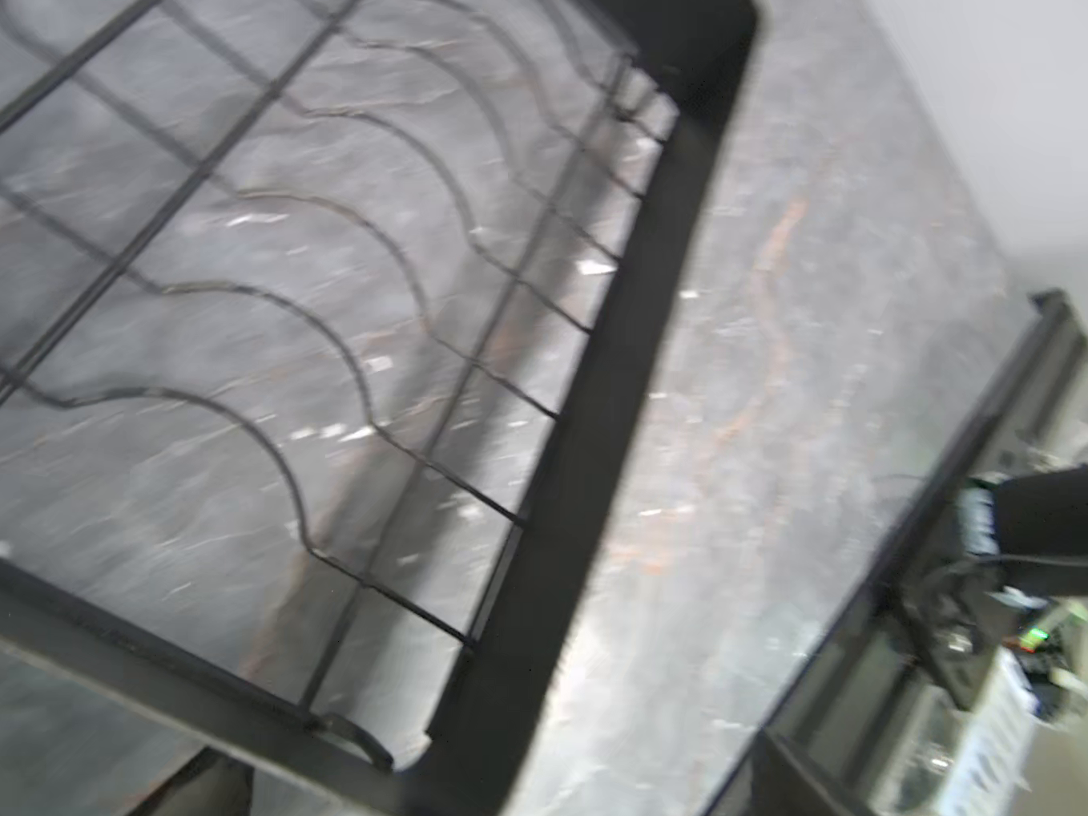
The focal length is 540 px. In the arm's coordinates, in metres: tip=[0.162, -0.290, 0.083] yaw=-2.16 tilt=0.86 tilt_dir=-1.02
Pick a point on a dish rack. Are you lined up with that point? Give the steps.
Dish rack: pixel (238, 316)
Where the gripper would land, going straight down: (386, 704)
Error right in the picture ≈ -0.053 m
Error up in the picture ≈ 0.106 m
Picture right, in the arm's axes = (cos(yaw), sin(yaw)) = (cos(-2.16), sin(-2.16)) = (-0.556, -0.831)
Picture up, in the arm's axes = (-sin(yaw), cos(yaw)) = (0.831, -0.556)
Move = error right × picture right + error up × picture up = -0.053 × (-0.556, -0.831) + 0.106 × (0.831, -0.556) = (0.118, -0.015) m
New position = tip + move = (0.162, -0.290) + (0.118, -0.015) = (0.280, -0.305) m
Length of the move = √(0.118² + (-0.015)²) = 0.119 m
Lined up (within 0.02 m)? 0.119 ≥ 0.02, so no
